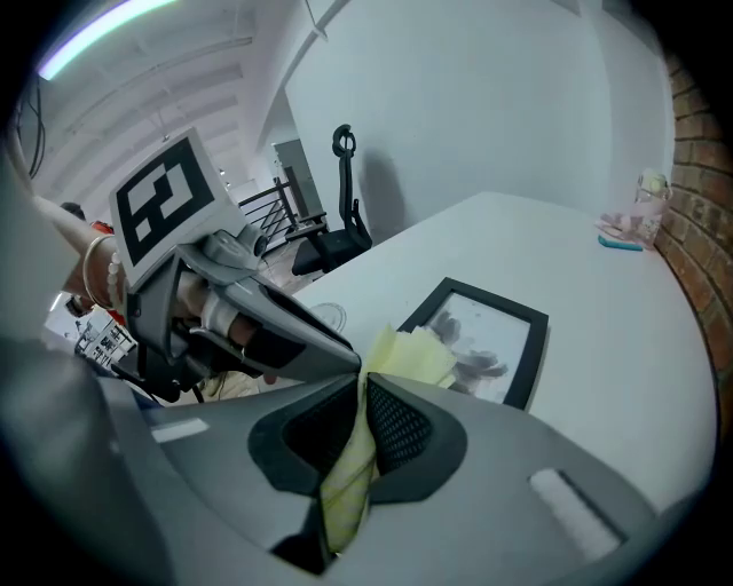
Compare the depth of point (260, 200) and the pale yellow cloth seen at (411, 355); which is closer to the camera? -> The pale yellow cloth seen at (411, 355).
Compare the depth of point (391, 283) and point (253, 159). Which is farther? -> Point (253, 159).
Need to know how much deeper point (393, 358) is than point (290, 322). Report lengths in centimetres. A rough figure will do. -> 2 centimetres.
